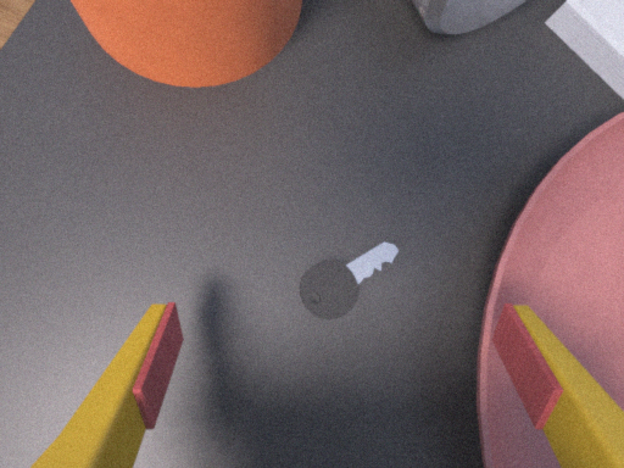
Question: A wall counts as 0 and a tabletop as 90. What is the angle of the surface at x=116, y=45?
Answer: 0 deg

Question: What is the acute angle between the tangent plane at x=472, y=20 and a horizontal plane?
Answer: 90 deg

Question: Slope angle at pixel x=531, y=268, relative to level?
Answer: 26 deg

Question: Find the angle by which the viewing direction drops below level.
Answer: 78 deg

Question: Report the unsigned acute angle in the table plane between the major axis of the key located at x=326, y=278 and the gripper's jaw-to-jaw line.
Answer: 22 deg

